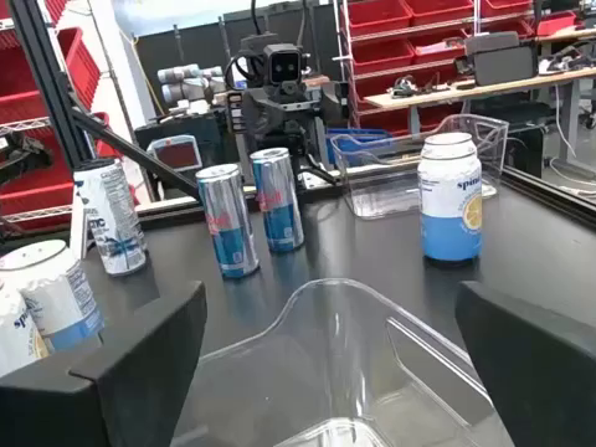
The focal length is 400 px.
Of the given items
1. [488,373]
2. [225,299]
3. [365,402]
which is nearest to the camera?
[488,373]

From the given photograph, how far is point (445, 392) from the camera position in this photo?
294 mm

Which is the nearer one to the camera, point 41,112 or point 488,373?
point 488,373

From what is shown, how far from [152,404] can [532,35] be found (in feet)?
12.27

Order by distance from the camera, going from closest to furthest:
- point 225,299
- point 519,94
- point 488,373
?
point 488,373 < point 225,299 < point 519,94

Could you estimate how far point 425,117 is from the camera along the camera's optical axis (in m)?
2.84

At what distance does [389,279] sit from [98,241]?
0.41m

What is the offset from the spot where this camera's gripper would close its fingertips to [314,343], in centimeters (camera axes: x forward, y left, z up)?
(25.9, -0.6, -9.1)

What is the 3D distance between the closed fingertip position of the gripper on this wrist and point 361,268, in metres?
0.39

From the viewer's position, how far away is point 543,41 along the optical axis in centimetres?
266.5

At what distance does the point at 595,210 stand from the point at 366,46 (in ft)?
10.00

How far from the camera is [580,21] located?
2896mm

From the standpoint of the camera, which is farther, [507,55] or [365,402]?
[507,55]

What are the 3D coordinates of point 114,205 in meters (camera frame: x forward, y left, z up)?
(0.568, 0.261, 0.026)

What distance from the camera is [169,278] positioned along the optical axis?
54.4 cm

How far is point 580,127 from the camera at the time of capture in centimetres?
308.7

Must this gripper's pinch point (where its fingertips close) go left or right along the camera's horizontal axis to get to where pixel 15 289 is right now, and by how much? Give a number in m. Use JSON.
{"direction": "left", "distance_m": 0.231}

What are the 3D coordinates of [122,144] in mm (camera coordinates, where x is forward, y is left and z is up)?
(699, 308, 138)

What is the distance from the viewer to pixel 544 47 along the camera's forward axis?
2695mm

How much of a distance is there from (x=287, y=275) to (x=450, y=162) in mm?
229

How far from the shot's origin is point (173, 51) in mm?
3102

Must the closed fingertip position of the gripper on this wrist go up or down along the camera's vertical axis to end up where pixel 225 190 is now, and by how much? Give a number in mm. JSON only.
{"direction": "up", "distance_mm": 59}

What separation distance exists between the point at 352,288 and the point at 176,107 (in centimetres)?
301.5

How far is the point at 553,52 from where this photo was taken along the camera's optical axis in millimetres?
2736

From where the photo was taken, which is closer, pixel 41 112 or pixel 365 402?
pixel 365 402

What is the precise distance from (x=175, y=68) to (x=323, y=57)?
1.16m

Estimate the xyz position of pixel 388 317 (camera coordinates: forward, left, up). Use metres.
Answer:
(0.391, -0.087, -0.091)
